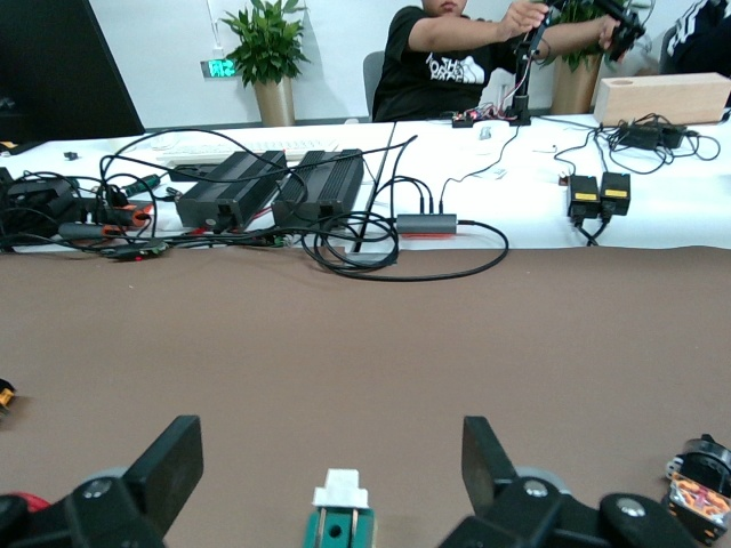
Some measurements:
I want to know how far the spot at <452, 41> is from the camera. I need it in cm. Round it. Number only.

136

Is the spot at <625, 91> farther from the camera than the spot at <73, 122>, or is it the other way around?

spot at <625, 91>

Which is closer to where the photo was taken from, the spot at <380, 211> or the spot at <626, 88>?

spot at <380, 211>

What's the spatial distance between the spot at <73, 122> and the spot at <150, 206>? I need it in cm. Round it. Number only.

19

Please tell me the depth of the spot at <150, 206> as seen from the camera. I need it in cm. Round it. Number only.

83

Length of the straight line joining the spot at <452, 41> and the spot at <380, 211>? I need it in cm. Round it. Number only.

87

Give the depth of the spot at <570, 166> relative to the camera. I need it in cm. Round it. Number only.

88

